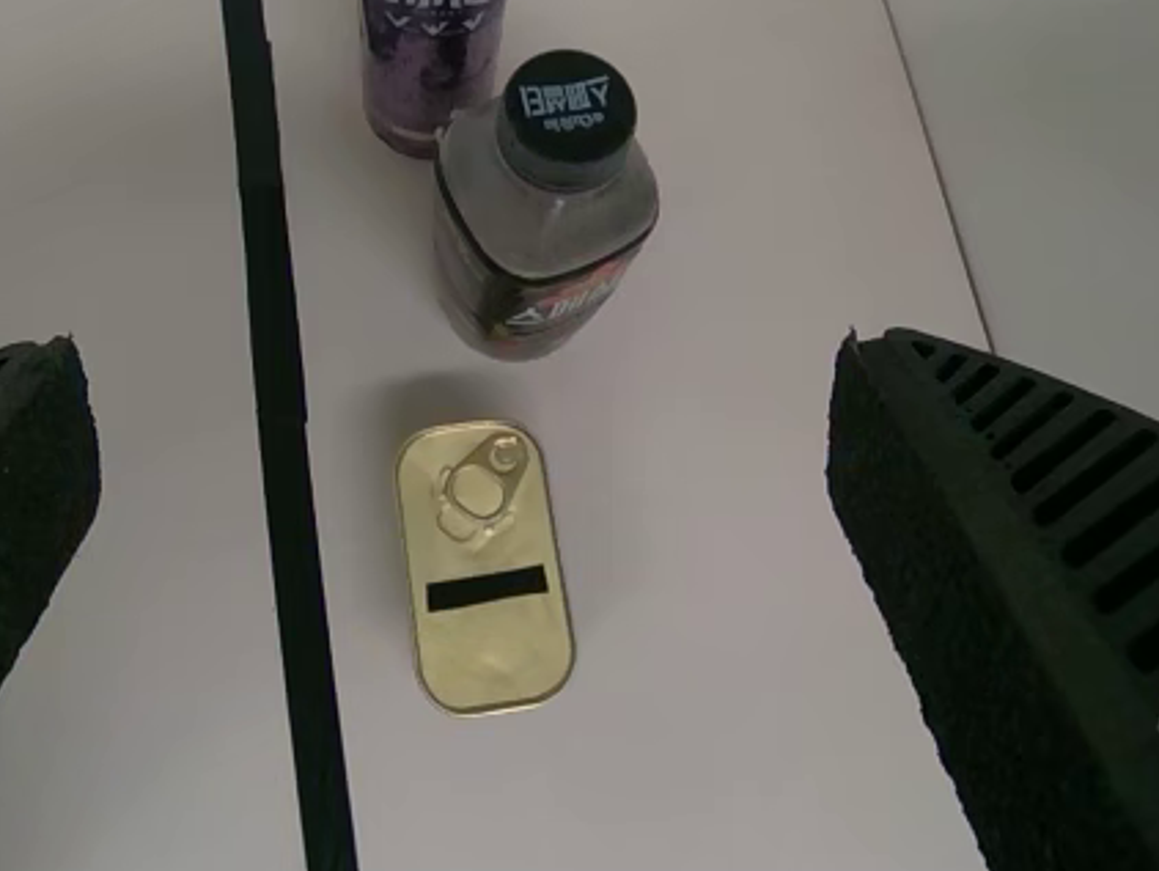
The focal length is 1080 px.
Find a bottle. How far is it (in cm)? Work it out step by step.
Pixel: (547, 199)
Opposite edges: (438, 204), (657, 204)
Span in pixels = 657 - 438 = 219 px
Physical span: about 7.1 cm
Depth = focal length * physical span / span in pixels = 1080 * 7.1 / 219 = 35.0 cm
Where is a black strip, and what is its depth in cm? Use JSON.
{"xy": [322, 778], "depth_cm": 39.5}
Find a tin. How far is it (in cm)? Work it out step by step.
Pixel: (492, 627)
Opposite edges: (468, 425), (501, 708)
Span in pixels = sqrt((501 - 468)^2 + (708 - 425)^2) = 285 px
Physical span: about 9.9 cm
Depth = focal length * physical span / span in pixels = 1080 * 9.9 / 285 = 37.5 cm
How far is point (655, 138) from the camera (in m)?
0.500
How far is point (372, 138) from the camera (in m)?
0.483
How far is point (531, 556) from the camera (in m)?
0.387
